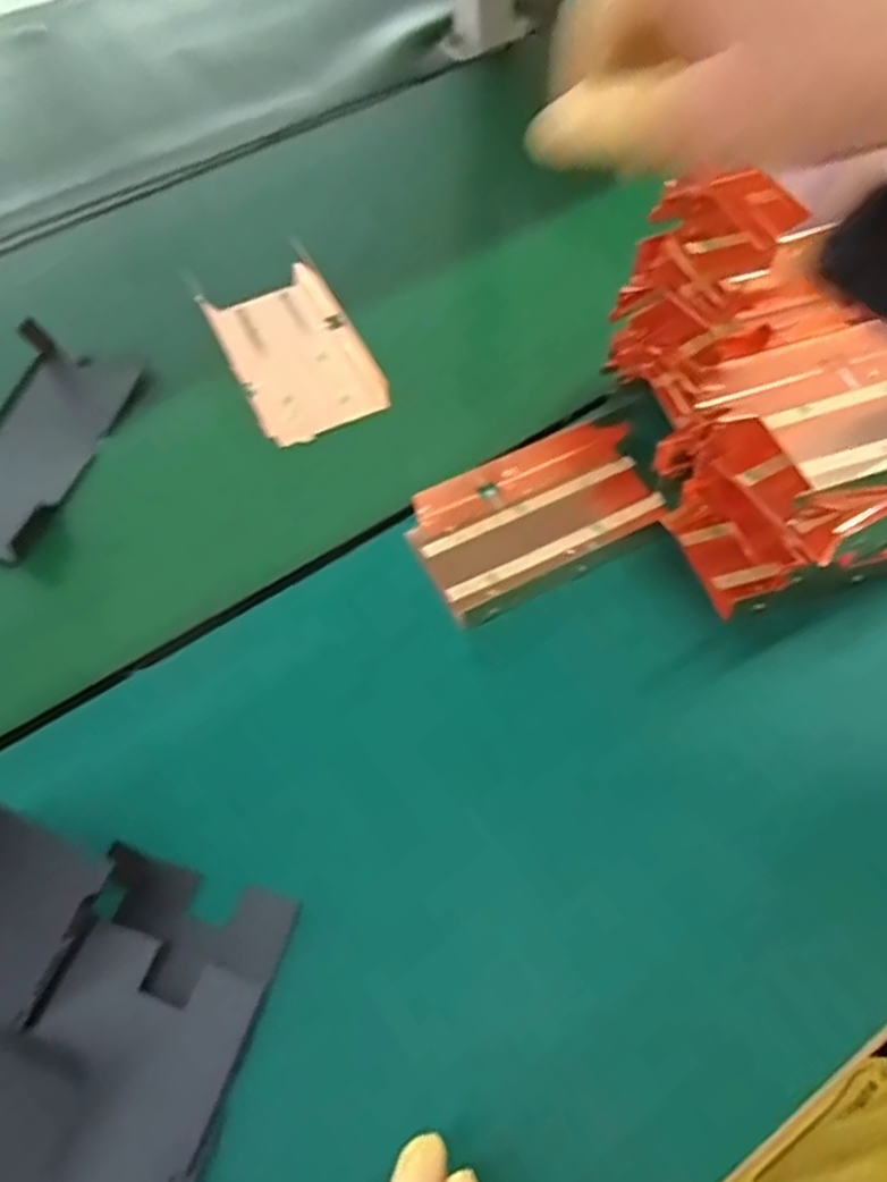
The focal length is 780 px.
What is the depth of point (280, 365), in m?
0.550
